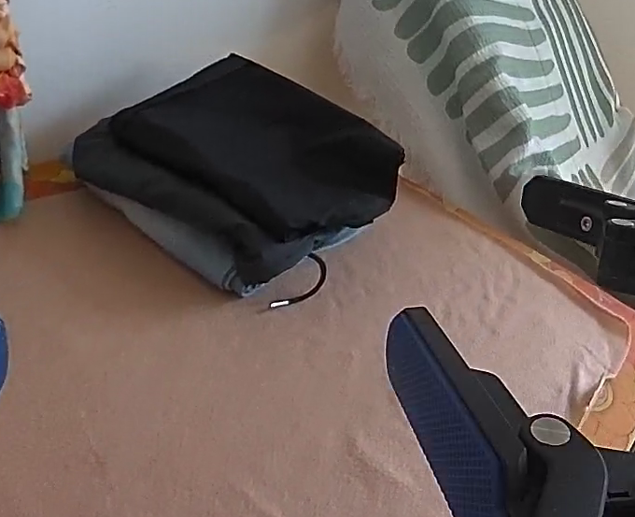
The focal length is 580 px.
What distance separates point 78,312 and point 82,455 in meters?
0.143

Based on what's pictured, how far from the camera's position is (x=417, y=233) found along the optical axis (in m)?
0.653

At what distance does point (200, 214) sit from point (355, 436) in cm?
22.6

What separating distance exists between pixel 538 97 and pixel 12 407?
805 mm

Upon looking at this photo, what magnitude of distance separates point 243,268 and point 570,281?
14.86 inches

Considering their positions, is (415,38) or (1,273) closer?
(1,273)

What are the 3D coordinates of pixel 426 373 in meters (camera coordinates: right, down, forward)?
(0.020, 0.021, 0.101)

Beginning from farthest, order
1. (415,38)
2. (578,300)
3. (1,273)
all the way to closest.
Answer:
1. (415,38)
2. (578,300)
3. (1,273)

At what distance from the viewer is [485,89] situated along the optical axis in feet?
2.380

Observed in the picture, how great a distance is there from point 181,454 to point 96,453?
55mm

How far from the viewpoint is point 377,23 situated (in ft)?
2.492

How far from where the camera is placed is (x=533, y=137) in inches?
28.74

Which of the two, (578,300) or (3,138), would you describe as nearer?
(3,138)

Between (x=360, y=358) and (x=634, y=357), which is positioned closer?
(x=360, y=358)

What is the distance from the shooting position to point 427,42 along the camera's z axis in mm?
755

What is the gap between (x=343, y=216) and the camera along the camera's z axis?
49.5 cm

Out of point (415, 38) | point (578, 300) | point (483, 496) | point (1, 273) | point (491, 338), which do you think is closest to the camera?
point (483, 496)

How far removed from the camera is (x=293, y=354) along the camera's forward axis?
459 millimetres

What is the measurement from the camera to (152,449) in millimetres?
356

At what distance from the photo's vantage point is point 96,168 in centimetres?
53.6

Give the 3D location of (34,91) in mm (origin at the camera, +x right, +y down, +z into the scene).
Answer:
(-317, -184, 571)

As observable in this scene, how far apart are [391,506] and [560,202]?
0.241 meters

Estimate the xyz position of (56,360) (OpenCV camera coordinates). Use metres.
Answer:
(-0.189, 0.082, 0.394)
